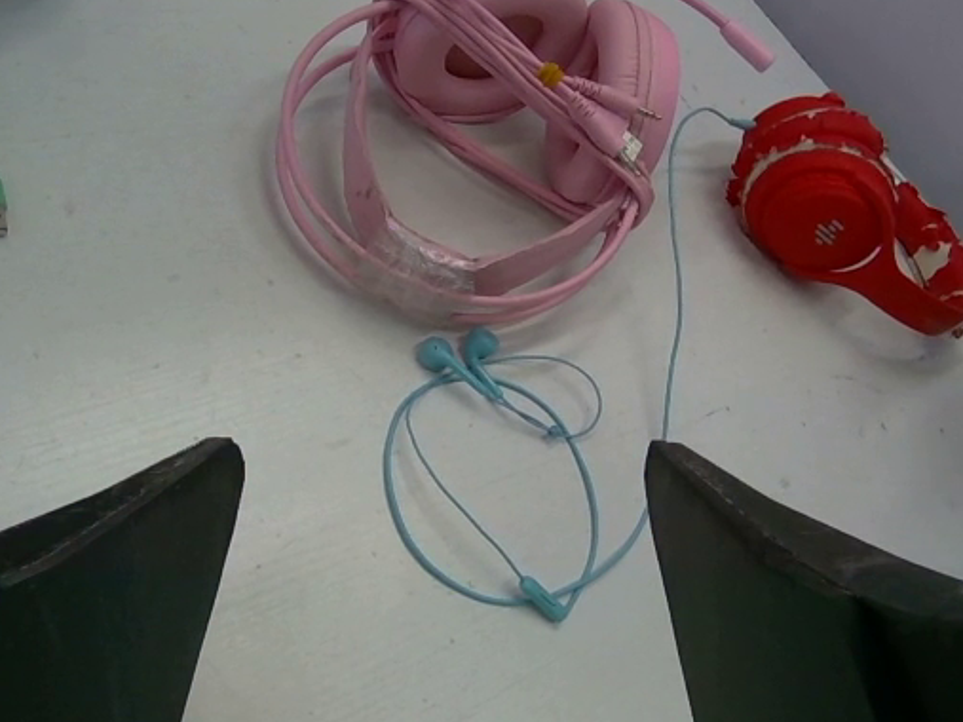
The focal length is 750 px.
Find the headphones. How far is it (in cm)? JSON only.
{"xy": [815, 190], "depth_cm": 43.1}
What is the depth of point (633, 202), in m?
0.367
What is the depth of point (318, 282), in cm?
34.6
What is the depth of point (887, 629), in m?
0.064
